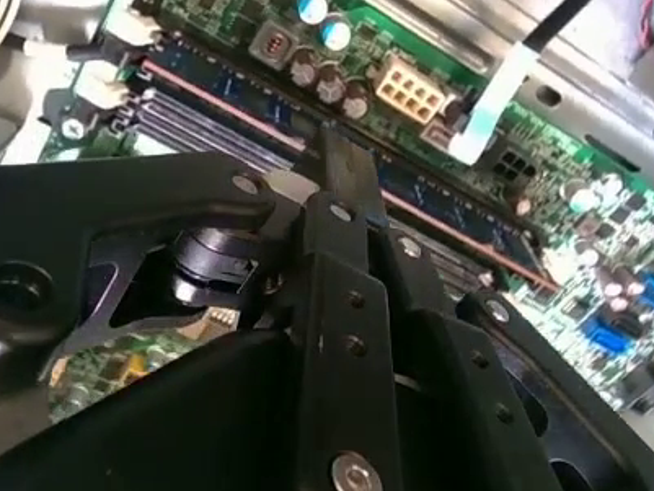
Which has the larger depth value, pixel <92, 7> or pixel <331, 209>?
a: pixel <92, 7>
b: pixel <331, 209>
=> a
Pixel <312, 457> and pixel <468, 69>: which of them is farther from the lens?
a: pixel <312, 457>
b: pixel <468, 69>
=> b
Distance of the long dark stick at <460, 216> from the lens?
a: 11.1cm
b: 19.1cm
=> b
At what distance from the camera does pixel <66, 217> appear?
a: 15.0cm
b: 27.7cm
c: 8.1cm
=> c
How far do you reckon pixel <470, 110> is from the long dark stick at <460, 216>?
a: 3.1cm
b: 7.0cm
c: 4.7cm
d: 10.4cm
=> a
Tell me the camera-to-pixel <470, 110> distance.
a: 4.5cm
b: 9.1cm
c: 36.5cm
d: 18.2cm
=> d
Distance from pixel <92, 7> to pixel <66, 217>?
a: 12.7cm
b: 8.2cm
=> a
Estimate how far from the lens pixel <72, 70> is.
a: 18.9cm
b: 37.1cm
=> a
